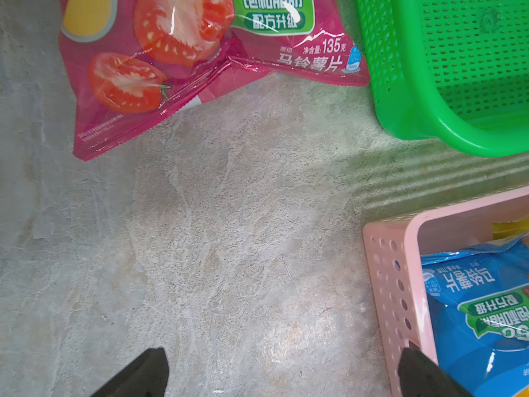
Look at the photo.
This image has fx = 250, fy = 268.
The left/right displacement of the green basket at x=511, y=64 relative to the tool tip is 255 mm right.
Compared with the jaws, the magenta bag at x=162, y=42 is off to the left.
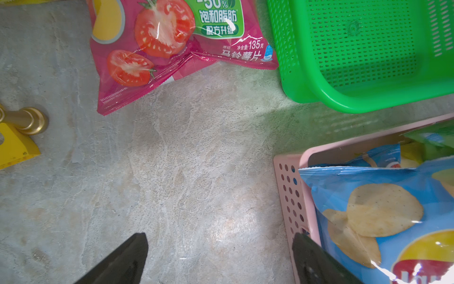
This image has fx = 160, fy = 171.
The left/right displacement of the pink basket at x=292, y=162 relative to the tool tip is 84 mm right.
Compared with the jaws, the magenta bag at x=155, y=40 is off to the left.
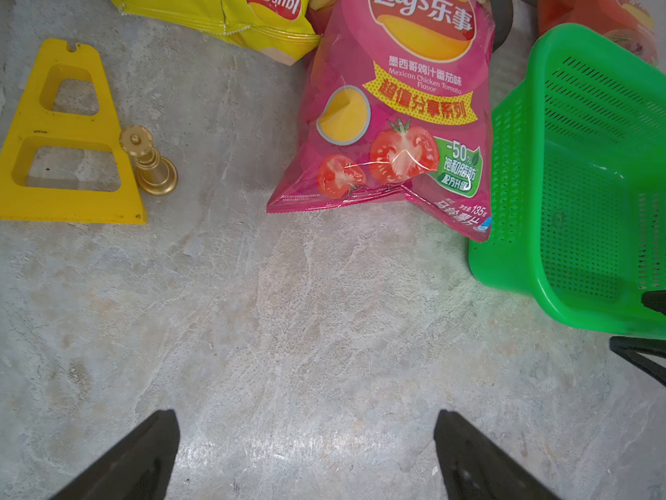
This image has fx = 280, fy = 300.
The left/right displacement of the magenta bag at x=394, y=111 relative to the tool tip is 63 mm right.
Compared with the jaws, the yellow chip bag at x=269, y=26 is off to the left.
